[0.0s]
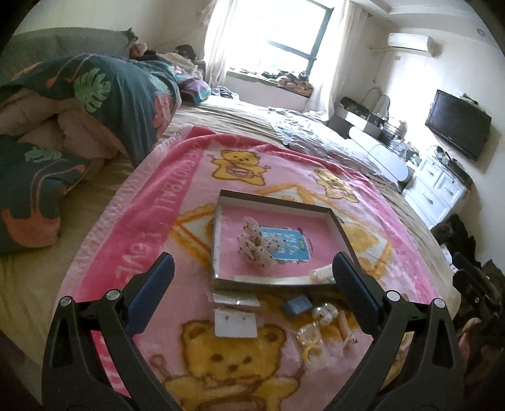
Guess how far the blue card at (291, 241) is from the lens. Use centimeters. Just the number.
41.3
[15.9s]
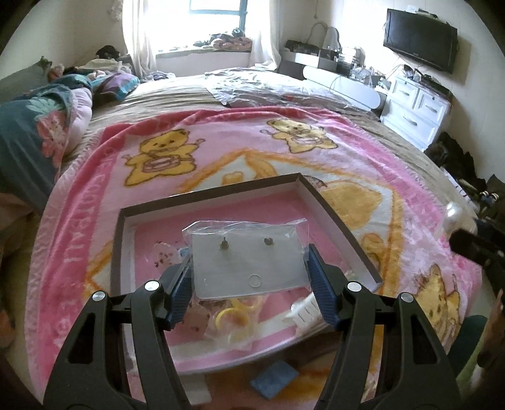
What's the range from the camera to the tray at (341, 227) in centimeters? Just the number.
25.6
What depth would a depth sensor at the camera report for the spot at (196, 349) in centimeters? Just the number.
15.7
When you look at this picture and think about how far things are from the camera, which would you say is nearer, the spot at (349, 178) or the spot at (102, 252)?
spot at (102, 252)
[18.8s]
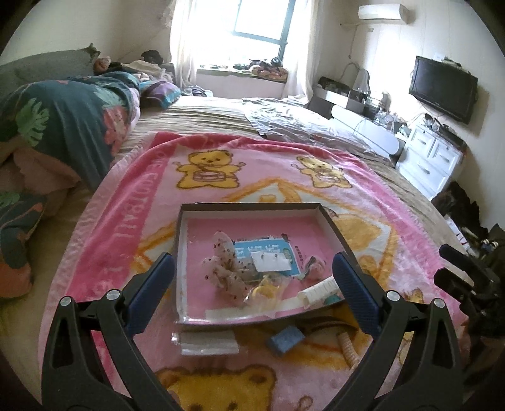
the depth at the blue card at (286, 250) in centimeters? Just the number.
34.7
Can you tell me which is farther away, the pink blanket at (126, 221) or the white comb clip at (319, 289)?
pink blanket
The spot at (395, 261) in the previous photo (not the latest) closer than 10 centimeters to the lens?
No
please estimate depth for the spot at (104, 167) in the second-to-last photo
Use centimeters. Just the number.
37.0
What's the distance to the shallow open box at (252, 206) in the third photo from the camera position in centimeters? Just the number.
39.5
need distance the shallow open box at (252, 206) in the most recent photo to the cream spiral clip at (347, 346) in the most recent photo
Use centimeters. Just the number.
31.1
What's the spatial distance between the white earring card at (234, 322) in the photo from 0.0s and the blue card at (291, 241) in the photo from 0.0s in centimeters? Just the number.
22.4
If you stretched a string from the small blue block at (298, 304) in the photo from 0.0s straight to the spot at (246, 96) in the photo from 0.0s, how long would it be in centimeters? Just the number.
287.4
